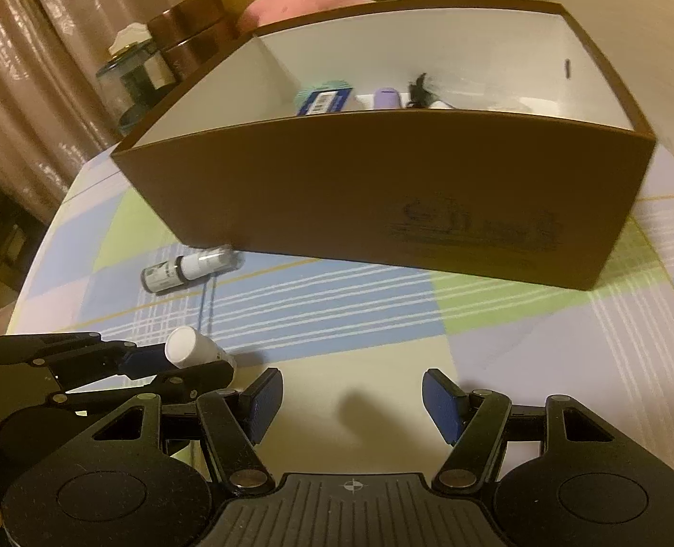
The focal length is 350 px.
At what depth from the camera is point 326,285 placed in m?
0.244

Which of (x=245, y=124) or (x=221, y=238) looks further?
(x=221, y=238)

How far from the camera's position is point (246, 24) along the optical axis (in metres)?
0.403

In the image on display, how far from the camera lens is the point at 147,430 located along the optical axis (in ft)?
0.219

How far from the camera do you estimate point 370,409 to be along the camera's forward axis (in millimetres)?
187

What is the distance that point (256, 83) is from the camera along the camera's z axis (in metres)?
0.367

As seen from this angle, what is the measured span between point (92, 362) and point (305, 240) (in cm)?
15.7

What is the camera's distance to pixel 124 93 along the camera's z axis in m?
0.410

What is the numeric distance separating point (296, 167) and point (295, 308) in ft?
0.325

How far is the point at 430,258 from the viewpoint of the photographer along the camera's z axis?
215mm

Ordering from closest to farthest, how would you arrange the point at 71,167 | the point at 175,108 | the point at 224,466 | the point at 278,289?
the point at 224,466
the point at 278,289
the point at 175,108
the point at 71,167

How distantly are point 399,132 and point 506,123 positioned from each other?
46 millimetres

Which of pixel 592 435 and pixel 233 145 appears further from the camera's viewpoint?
pixel 233 145

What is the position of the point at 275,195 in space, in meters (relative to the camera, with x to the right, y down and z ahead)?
(-0.037, -0.047, 0.209)

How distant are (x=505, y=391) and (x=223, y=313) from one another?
198 millimetres

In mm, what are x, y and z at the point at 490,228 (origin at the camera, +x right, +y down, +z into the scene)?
(80, -24, 174)

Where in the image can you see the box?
(378,189)

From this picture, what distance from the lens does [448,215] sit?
0.582ft
